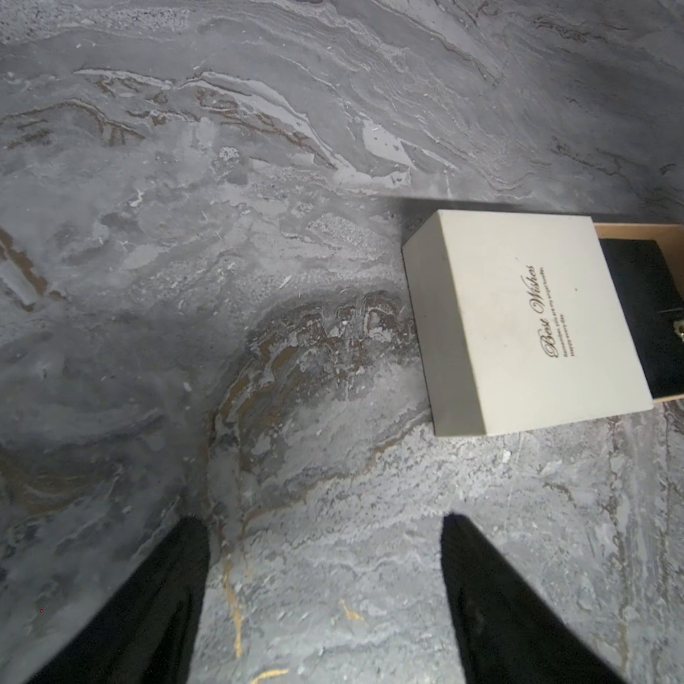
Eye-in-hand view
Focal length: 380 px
The off-center distance of the small shiny earring located at (681, 332) from the gripper centerline is 7.6 inches to the right.
Ignoring sideways offset, the small shiny earring located at (681, 332) is ahead of the fingertips along the gripper's pointing direction by 4.7 inches.
